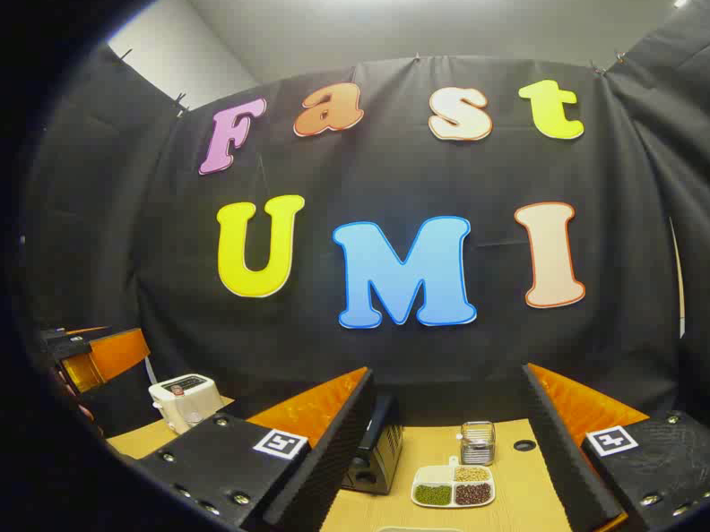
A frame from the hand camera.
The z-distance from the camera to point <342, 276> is 0.839 meters.
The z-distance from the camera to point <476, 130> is 0.769 meters.
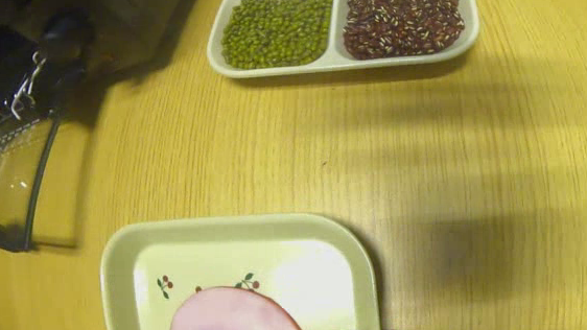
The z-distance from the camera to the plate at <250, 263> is 0.170 meters.
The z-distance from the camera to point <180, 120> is 0.232 meters.
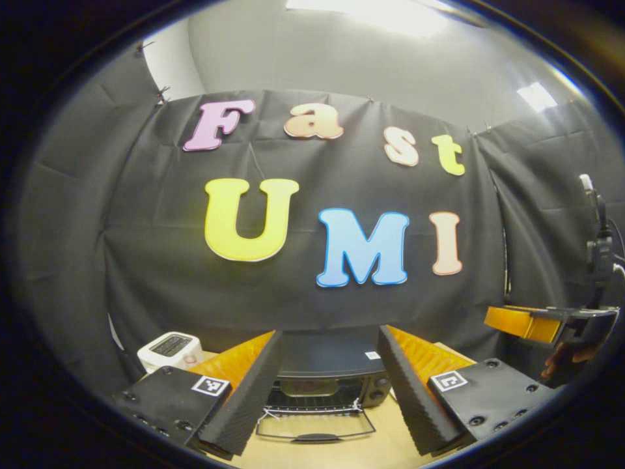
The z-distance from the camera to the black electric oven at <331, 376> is 0.342 meters.
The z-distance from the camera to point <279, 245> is 0.700 meters.
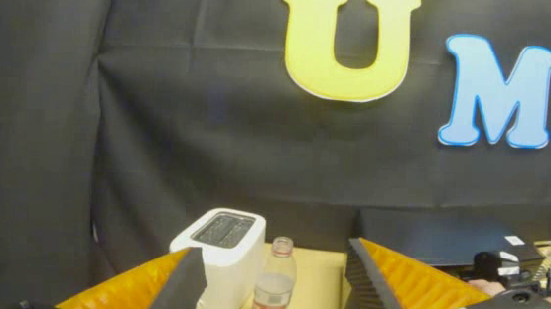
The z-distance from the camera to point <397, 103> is 0.706 meters.
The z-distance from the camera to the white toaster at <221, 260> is 0.482 meters.
